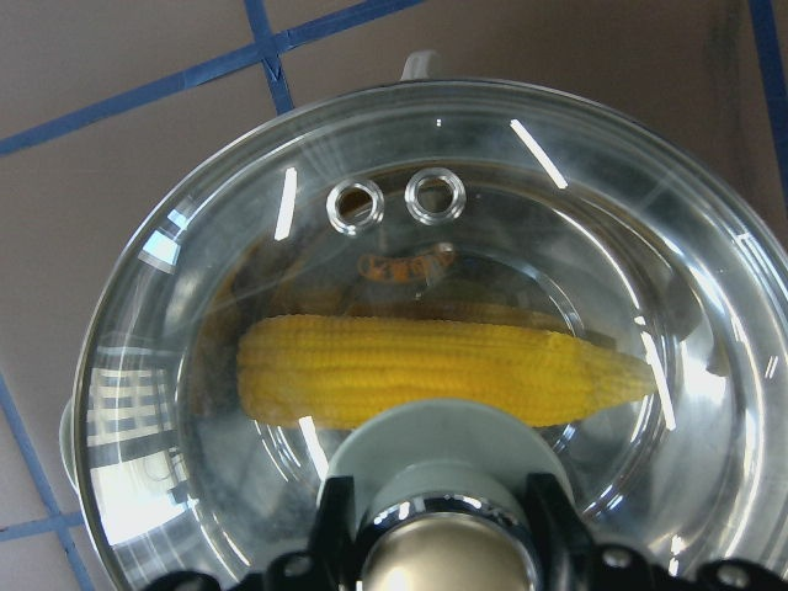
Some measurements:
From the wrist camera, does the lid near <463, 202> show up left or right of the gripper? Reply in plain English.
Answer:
From the hand's current position, the lid near <463, 202> is to the right.
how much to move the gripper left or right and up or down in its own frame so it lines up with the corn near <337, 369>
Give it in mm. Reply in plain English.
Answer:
Aligning the claw with the corn near <337, 369> in gripper coordinates takes 37 mm left and 20 mm up.
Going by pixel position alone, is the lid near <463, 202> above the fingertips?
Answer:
Yep.
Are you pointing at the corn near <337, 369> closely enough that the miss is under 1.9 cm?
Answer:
nope
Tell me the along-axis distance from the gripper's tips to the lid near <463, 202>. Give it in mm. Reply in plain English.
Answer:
The fingertips would draw even with the lid near <463, 202> after a forward move of 60 mm.
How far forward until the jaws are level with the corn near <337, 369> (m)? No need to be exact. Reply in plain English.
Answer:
Along where the gripper points, the separation between its tips and the corn near <337, 369> is 0.08 m.
